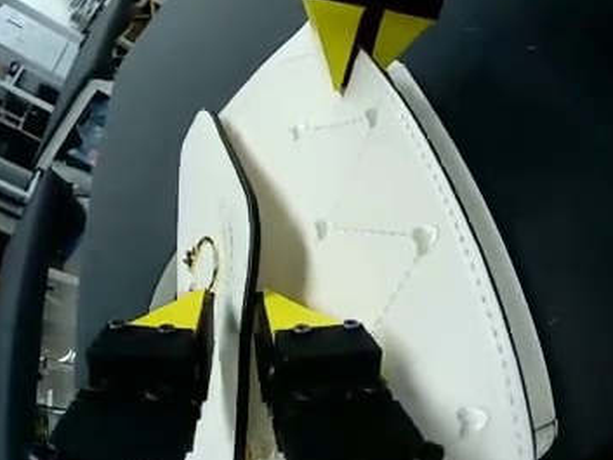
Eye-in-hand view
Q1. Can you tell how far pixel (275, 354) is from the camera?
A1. 8.0 centimeters

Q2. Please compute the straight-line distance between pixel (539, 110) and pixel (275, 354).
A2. 14.1 centimeters

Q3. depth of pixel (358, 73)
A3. 12.6 centimeters

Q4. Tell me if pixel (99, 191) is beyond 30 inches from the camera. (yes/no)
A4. no

